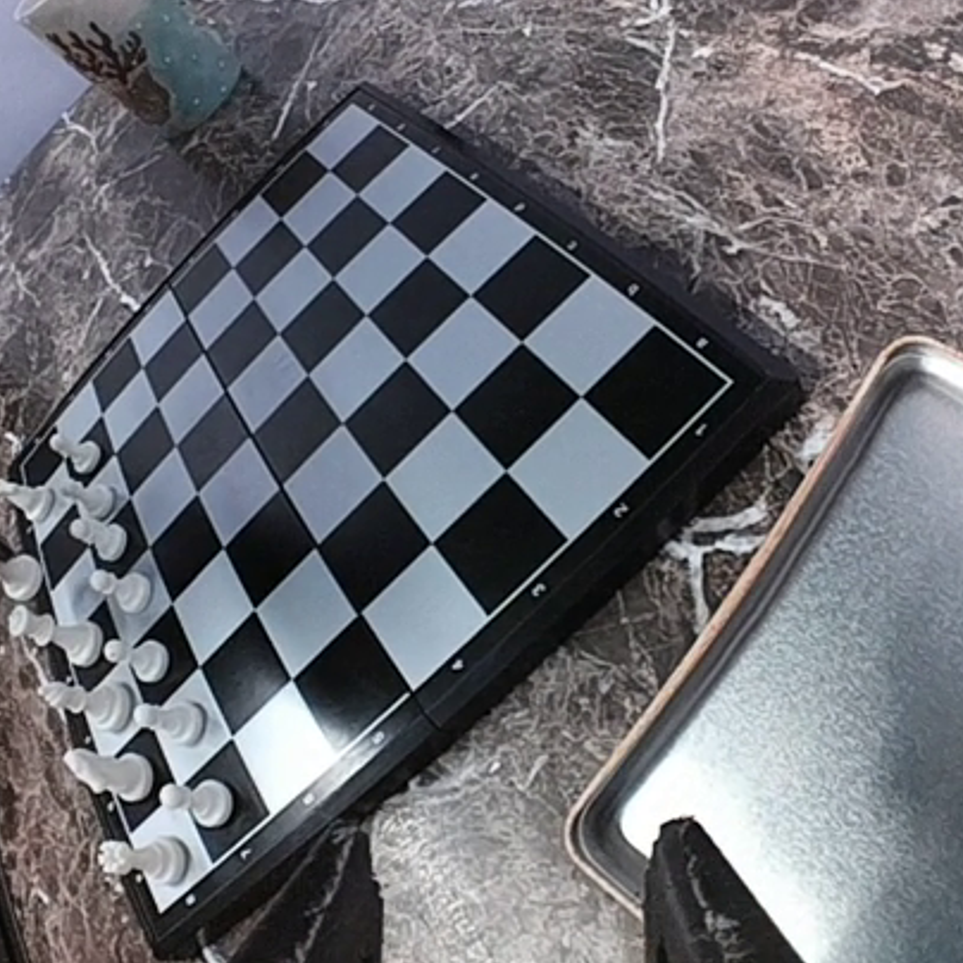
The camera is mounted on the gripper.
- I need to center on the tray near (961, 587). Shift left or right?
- From what I can see, right.
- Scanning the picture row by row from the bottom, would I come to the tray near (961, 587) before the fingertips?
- No.
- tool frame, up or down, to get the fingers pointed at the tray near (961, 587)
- Shift down.
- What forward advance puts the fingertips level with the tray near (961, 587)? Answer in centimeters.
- 9.2 centimeters along the approach axis.
